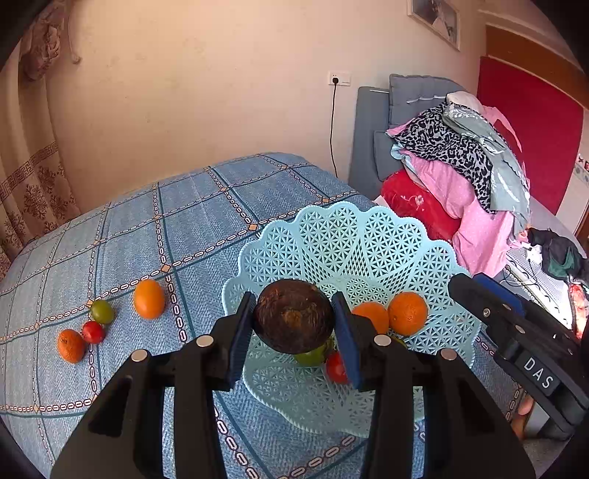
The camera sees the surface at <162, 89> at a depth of 708 mm.
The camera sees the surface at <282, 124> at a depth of 1125 mm.
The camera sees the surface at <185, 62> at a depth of 684 mm.
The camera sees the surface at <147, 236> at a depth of 291 mm.
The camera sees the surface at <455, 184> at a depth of 912 mm.
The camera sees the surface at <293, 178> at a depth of 397 mm.
